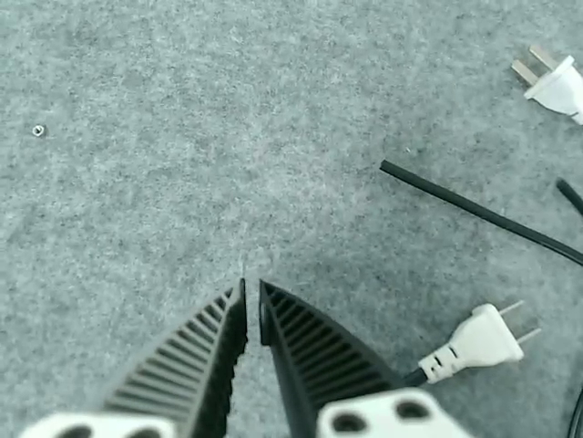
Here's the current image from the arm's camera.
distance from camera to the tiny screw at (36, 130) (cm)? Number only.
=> 19.6
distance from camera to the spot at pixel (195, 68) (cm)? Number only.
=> 20.9
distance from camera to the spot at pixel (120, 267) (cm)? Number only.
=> 17.9
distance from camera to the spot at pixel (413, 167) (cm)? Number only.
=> 19.9
